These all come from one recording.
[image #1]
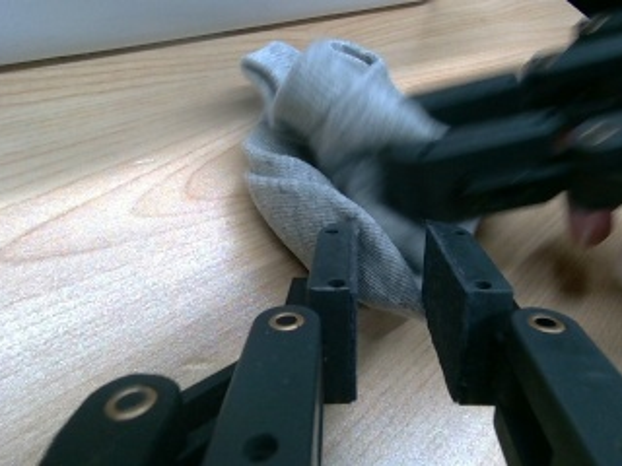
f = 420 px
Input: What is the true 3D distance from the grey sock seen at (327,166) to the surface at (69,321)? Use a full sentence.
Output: The Euclidean distance from the grey sock seen at (327,166) to the surface at (69,321) measures 67 mm.
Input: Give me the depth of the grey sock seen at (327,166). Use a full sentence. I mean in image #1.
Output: From where the picture was taken, the grey sock seen at (327,166) is about 102 mm away.
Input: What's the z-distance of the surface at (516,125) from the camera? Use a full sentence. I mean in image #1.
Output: The depth of the surface at (516,125) is 92 mm.
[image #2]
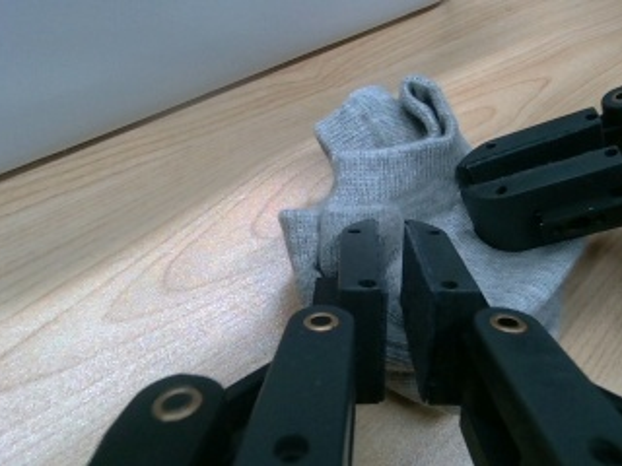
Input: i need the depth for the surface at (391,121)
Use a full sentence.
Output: The range from the camera to the surface at (391,121) is 114 mm.
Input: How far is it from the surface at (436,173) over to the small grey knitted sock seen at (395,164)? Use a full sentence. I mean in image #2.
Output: The actual distance between the surface at (436,173) and the small grey knitted sock seen at (395,164) is close to 15 mm.
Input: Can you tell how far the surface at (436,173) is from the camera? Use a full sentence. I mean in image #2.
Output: Along the camera's viewing axis, the surface at (436,173) is 107 mm out.
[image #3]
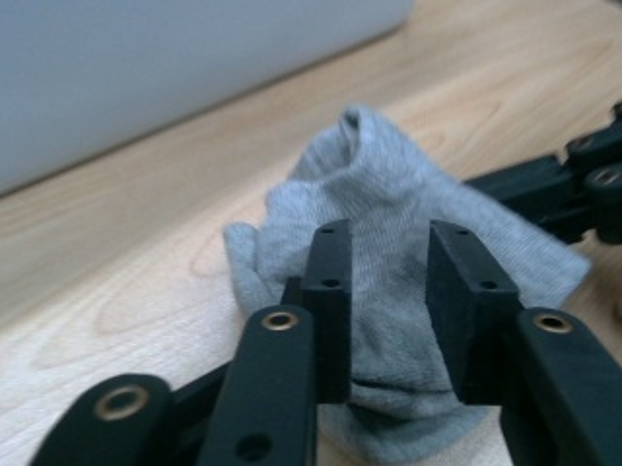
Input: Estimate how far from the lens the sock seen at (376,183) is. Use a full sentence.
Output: The distance between the lens and the sock seen at (376,183) is 103 mm.
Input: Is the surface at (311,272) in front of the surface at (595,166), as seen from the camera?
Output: yes
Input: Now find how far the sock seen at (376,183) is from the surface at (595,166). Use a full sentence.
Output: The Euclidean distance from the surface at (595,166) to the sock seen at (376,183) measures 67 mm.
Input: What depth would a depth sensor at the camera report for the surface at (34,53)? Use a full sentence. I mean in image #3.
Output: Seen from the camera, the surface at (34,53) lies at a depth of 122 mm.
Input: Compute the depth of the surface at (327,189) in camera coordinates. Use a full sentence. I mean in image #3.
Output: The distance between the lens and the surface at (327,189) is 110 mm.
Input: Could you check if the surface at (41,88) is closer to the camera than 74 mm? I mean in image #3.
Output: no
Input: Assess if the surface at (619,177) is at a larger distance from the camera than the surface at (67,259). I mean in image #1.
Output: no
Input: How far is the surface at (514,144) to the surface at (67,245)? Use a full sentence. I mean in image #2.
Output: Going straight from the surface at (514,144) to the surface at (67,245) covers 129 mm.
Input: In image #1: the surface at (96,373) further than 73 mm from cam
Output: yes
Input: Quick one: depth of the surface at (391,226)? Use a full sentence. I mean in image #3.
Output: Relative to the camera, the surface at (391,226) sits at a depth of 103 mm.
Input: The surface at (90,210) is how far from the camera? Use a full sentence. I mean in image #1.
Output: The camera is separated from the surface at (90,210) by 114 mm.
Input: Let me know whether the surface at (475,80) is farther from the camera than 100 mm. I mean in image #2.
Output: yes
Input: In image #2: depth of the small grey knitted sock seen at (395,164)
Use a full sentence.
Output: From where the picture was taken, the small grey knitted sock seen at (395,164) is about 99 mm away.
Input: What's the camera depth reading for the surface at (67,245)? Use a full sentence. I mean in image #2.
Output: Judging by eye, the surface at (67,245) is 123 mm from the camera.
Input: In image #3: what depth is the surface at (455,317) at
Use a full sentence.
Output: The depth at the surface at (455,317) is 76 mm.
